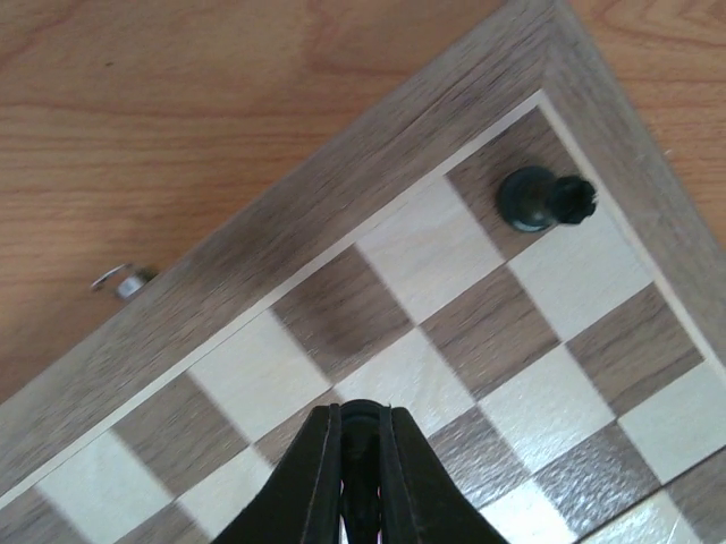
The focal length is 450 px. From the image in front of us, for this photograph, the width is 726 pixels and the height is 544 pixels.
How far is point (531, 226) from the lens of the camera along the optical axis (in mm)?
115

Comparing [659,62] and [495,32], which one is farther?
[659,62]

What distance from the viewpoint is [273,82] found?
13.9 cm

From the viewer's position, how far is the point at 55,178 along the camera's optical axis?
14.3 cm

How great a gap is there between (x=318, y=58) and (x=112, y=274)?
98 mm

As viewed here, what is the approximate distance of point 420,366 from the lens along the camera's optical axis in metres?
0.13

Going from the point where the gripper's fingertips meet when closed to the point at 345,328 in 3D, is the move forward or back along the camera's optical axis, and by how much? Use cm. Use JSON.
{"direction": "forward", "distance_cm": 3.2}

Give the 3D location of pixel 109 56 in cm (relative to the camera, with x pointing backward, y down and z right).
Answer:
(-13.7, -6.8, -7.8)

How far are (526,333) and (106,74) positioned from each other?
15.1cm

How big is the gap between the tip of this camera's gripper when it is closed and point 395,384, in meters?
0.04

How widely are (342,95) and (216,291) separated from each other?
0.07 m

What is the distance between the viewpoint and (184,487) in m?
0.14

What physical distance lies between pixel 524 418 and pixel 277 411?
0.241ft

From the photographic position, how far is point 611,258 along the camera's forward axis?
4.88 inches

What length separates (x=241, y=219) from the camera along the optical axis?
0.12 m

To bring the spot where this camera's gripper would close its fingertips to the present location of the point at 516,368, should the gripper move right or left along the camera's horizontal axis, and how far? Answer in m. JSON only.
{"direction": "right", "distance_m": 0.045}

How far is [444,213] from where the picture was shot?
0.399 ft

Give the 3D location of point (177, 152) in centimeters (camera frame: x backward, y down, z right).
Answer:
(-14.2, -3.9, -5.8)

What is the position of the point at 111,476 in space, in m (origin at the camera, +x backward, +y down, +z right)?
(-0.134, 0.062, -0.075)

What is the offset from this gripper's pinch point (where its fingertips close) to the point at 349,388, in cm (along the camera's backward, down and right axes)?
(-3.4, -0.1, -0.3)

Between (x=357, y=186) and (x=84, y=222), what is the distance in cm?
9.4

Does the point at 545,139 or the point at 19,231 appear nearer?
the point at 545,139

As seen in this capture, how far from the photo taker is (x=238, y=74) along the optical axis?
0.14m

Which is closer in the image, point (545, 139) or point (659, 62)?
point (545, 139)
